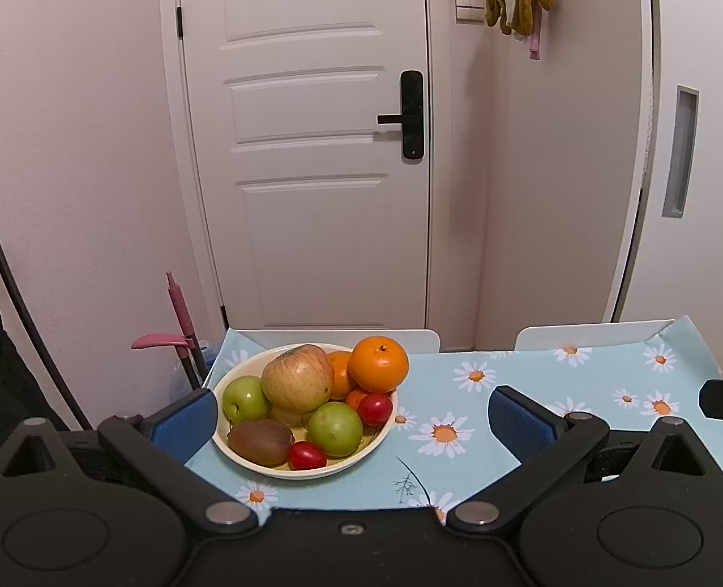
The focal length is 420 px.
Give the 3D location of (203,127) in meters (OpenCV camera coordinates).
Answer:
(-0.499, -0.530, 1.200)

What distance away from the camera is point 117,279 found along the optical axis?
94.1cm

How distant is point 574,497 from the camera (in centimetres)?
6.0

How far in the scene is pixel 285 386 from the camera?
0.377m

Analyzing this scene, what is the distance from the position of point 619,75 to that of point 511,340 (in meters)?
0.785

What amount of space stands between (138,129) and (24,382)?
0.801m

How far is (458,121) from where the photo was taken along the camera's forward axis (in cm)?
117.5

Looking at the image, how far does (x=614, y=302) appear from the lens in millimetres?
574

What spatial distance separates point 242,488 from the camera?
359 millimetres

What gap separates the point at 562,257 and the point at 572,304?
0.098 meters

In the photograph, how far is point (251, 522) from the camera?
58 mm

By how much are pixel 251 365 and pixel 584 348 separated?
437mm

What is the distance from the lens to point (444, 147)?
1218mm

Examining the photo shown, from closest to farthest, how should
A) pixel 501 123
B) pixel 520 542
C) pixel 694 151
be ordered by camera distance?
pixel 520 542
pixel 694 151
pixel 501 123

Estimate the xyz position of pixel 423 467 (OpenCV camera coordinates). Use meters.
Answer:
(0.060, 0.168, 0.380)

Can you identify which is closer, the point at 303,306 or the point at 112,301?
the point at 112,301

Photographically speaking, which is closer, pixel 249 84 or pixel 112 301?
pixel 112 301

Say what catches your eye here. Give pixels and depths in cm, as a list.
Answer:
- bowl (266, 468): 34.3 cm
